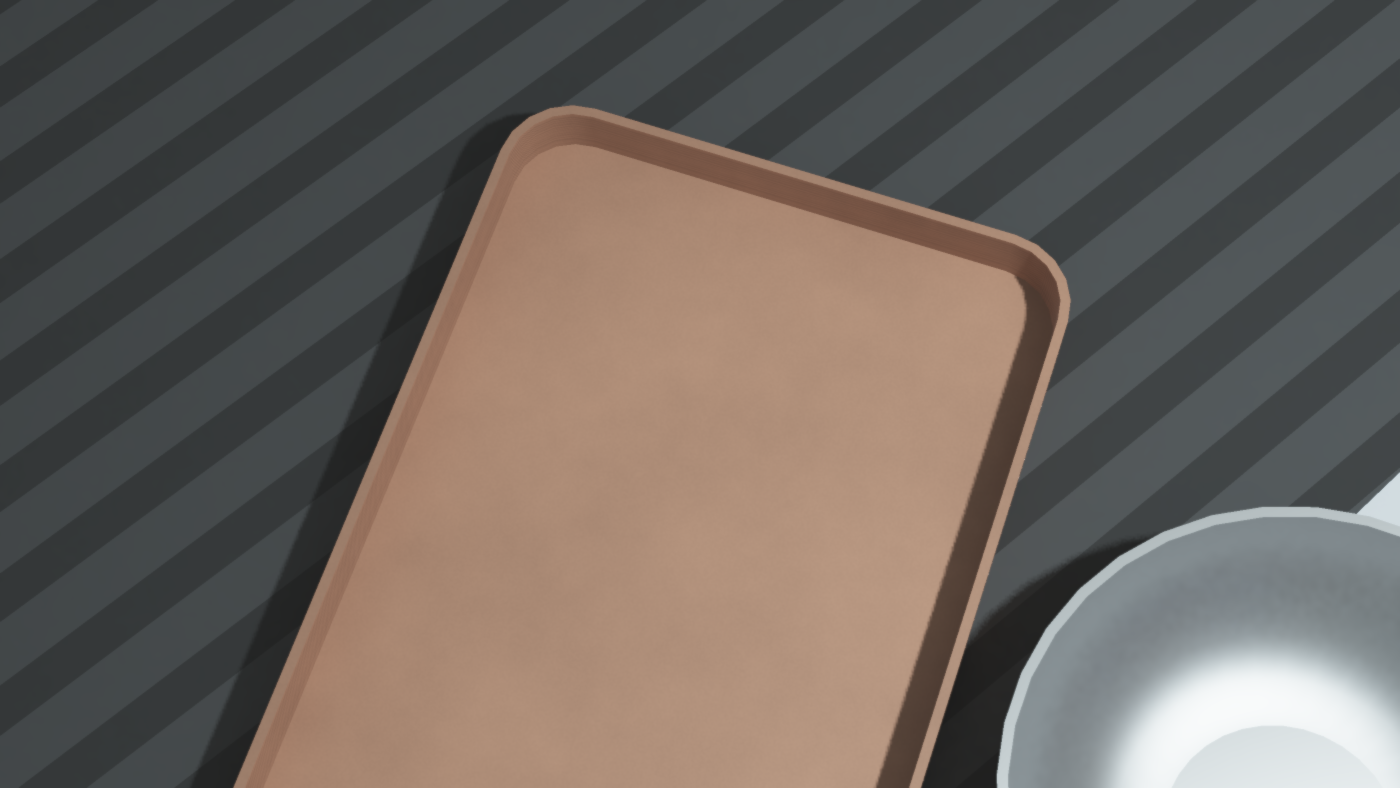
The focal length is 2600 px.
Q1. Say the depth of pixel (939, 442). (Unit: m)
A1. 0.80

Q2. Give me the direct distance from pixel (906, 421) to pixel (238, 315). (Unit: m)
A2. 0.21

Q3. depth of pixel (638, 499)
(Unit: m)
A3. 0.80

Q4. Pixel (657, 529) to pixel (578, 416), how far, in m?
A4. 0.04

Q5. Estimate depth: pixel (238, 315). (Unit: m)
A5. 0.82

